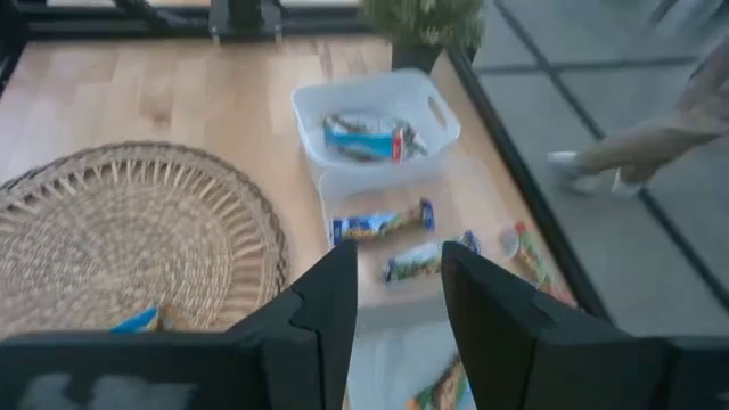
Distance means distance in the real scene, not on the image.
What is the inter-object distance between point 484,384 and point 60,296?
1.498 ft

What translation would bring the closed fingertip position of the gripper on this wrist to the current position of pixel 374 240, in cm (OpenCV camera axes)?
(0.1, 2.8, 34.5)

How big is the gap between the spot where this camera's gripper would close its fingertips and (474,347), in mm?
33

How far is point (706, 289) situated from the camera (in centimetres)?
139.4

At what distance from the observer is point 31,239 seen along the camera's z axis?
0.408m

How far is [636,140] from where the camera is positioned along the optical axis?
1.346 metres

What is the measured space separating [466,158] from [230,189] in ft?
1.103

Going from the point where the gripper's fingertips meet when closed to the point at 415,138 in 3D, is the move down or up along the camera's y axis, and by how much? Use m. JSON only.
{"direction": "up", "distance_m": 0.110}

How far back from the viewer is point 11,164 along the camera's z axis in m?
0.465

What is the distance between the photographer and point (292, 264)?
1.388 feet

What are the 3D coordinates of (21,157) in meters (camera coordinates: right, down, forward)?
(-0.445, -0.058, 0.472)

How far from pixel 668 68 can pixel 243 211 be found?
116.27 inches

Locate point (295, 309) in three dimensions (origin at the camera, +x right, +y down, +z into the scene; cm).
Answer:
(-1.3, 1.9, 6.7)

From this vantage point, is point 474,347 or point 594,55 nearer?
point 474,347

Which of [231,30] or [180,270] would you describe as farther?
[231,30]

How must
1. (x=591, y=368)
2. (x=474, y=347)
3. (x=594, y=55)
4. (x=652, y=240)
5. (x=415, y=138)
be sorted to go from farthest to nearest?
(x=594, y=55)
(x=652, y=240)
(x=415, y=138)
(x=474, y=347)
(x=591, y=368)

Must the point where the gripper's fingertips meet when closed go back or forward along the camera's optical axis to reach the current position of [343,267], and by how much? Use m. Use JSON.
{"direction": "back", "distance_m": 0.021}

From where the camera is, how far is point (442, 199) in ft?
1.645

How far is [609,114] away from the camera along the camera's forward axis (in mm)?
2000

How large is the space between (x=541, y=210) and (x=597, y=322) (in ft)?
1.546

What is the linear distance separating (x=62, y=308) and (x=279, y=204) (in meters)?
0.247

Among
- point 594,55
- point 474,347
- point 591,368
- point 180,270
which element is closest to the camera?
point 591,368

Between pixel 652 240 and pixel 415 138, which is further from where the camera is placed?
pixel 652 240

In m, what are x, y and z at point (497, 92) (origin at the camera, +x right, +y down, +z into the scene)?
(0.723, -0.599, 1.998)

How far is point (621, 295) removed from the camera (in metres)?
1.347

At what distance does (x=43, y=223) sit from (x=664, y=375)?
0.555 m

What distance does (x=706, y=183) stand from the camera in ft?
5.674
